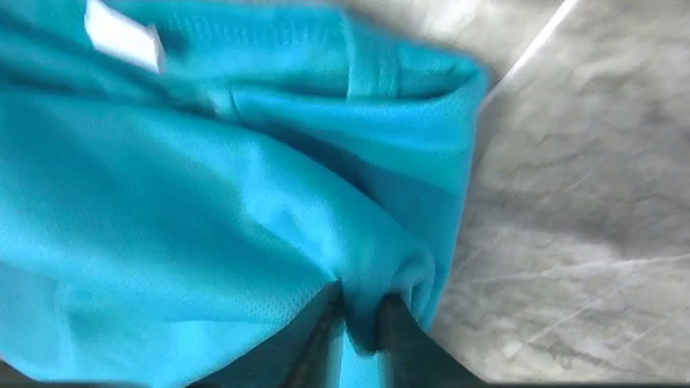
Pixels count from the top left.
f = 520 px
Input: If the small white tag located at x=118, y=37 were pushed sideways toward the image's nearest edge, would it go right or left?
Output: Left
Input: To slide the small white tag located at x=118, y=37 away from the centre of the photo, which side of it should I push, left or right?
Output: Right
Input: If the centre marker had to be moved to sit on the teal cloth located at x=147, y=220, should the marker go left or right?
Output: Left
